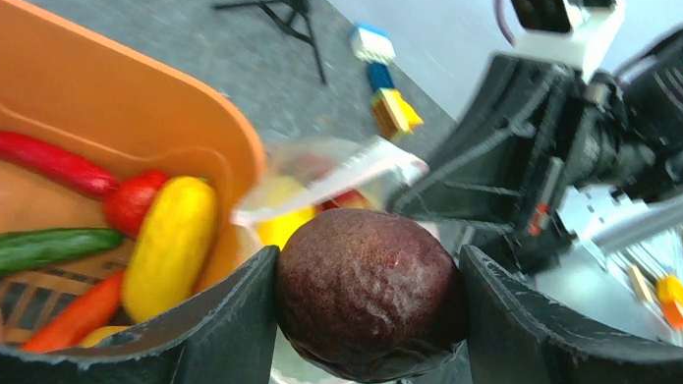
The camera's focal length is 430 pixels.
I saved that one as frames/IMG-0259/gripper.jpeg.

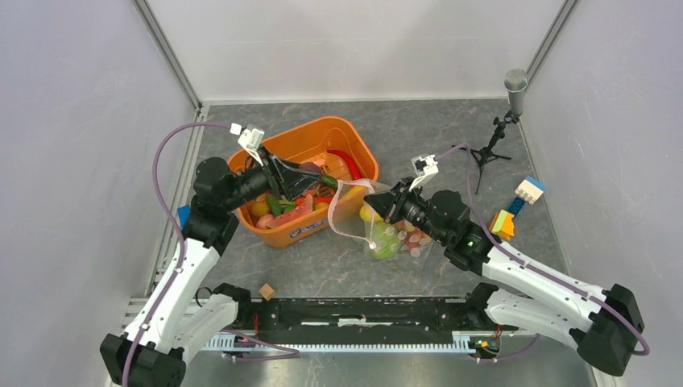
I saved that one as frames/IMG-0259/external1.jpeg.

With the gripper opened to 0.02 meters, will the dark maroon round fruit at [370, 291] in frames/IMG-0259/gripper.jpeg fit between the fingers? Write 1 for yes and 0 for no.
0
